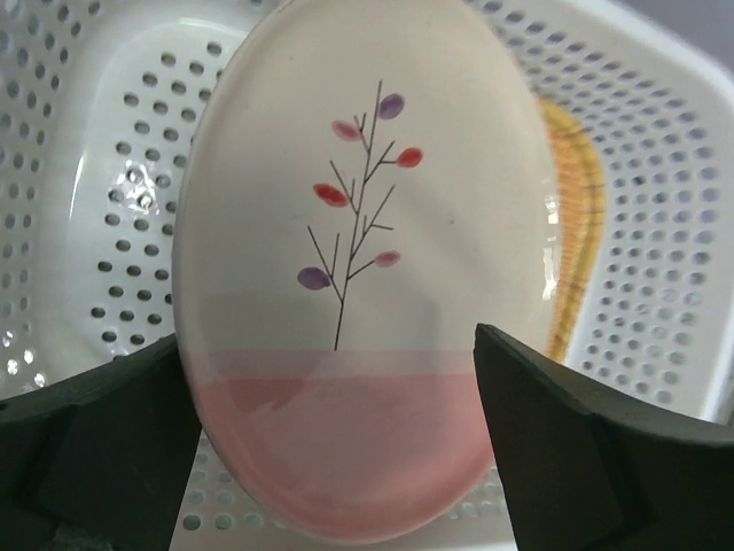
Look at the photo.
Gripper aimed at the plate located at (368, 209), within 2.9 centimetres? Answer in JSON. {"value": false}
